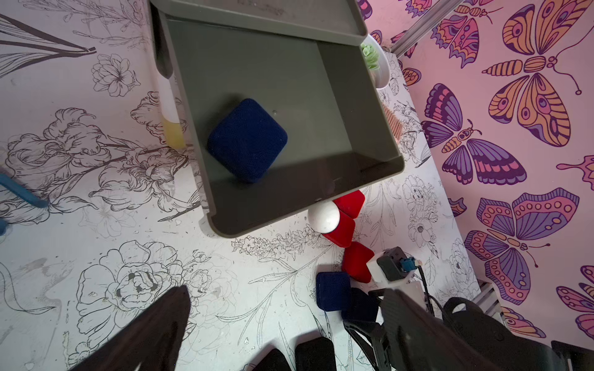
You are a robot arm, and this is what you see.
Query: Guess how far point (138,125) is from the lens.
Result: Roughly 12 inches from the viewpoint.
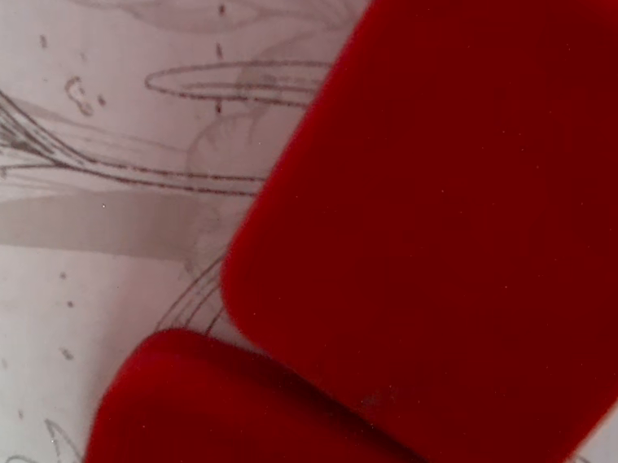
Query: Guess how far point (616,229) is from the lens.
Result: Roughly 3 inches from the viewpoint.
